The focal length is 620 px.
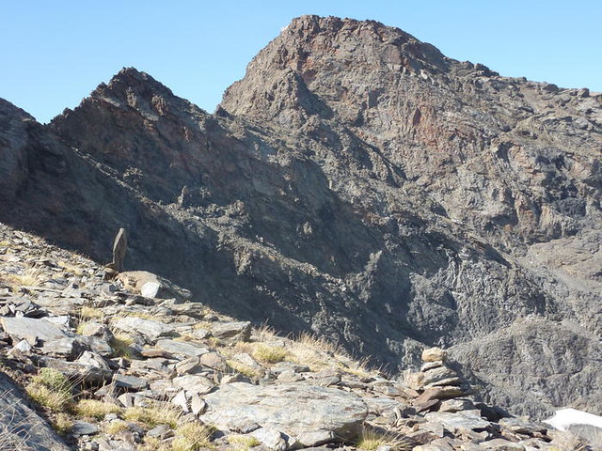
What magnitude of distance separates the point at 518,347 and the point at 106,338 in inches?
2133

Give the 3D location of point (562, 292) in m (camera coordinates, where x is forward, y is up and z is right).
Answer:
(65.56, -7.08, 27.59)

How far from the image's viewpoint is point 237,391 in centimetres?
712

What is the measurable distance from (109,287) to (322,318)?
35540 millimetres

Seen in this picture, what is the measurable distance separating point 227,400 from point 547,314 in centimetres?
6046

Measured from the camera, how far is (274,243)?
53.9 m

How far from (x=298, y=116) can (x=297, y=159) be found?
11.5 m

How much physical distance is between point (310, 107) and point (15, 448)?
235 ft

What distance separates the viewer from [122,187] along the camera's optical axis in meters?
45.1

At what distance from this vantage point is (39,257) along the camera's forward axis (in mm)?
14633

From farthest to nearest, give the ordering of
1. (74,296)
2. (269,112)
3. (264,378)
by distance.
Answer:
(269,112) > (74,296) > (264,378)

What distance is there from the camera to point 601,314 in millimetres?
62219

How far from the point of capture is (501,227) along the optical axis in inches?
2904

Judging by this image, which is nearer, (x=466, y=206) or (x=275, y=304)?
(x=275, y=304)

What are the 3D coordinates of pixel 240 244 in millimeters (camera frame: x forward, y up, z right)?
(48375, -1499, -4715)

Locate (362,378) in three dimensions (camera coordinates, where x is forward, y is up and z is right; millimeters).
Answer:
(9766, -2398, 967)

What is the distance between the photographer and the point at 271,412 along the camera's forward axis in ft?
21.6

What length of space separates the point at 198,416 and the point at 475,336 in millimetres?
55527

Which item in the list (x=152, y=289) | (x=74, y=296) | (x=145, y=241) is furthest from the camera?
(x=145, y=241)

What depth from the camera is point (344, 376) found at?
9.56 meters

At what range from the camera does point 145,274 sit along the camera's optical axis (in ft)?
47.1
